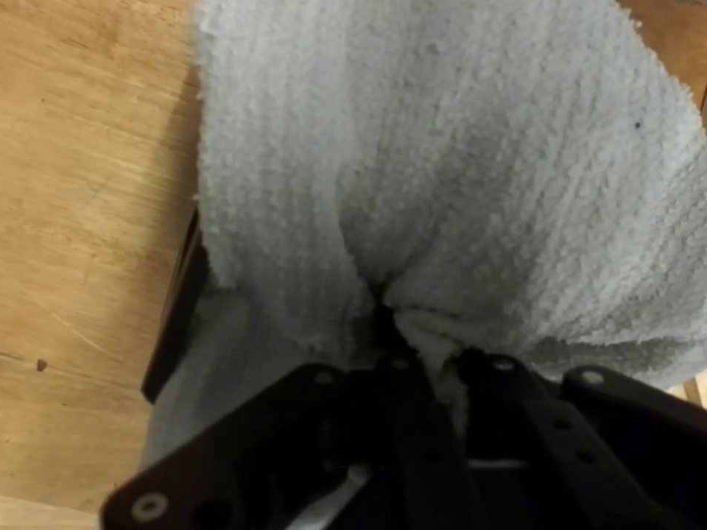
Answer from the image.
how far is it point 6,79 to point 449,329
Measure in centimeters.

21.4

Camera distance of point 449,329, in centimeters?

14.2

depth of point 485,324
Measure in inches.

5.6

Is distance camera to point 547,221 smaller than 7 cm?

no

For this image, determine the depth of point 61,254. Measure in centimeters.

24.7

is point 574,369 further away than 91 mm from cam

yes

